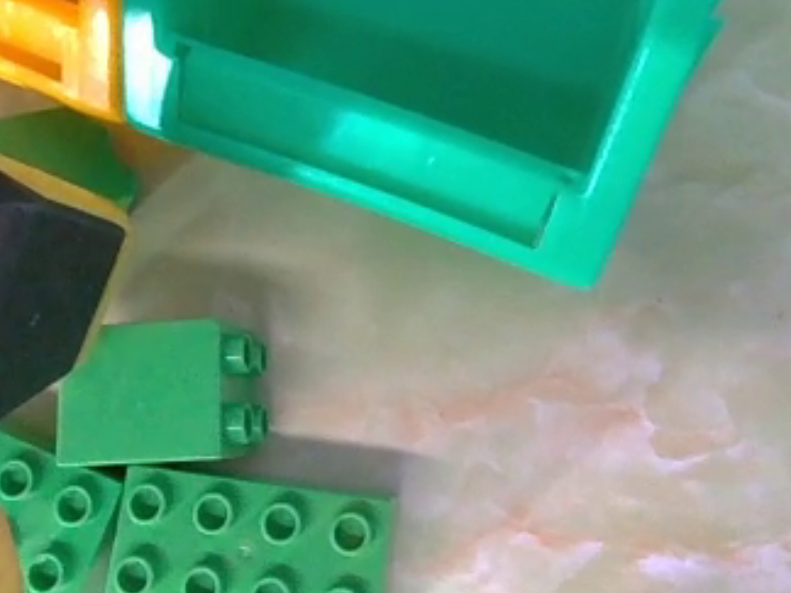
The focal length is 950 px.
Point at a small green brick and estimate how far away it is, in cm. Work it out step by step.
Pixel: (62, 142)
Opposite edges: (3, 117), (134, 175)
Apparent size = sqrt((134 - 3)^2 + (175 - 117)^2) = 143 px
Real size ≈ 3.7 cm
Depth = focal length * real size / apparent size = 950 * 3.7 / 143 = 24.6 cm
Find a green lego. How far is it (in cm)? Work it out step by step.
Pixel: (218, 547)
Opposite edges: (119, 536), (385, 572)
Apparent size = sqrt((385 - 119)^2 + (572 - 536)^2) = 268 px
Real size ≈ 6.2 cm
Depth = focal length * real size / apparent size = 950 * 6.2 / 268 = 22.0 cm
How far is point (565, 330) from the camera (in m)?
0.242
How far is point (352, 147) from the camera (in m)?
0.217
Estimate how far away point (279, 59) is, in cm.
26.4
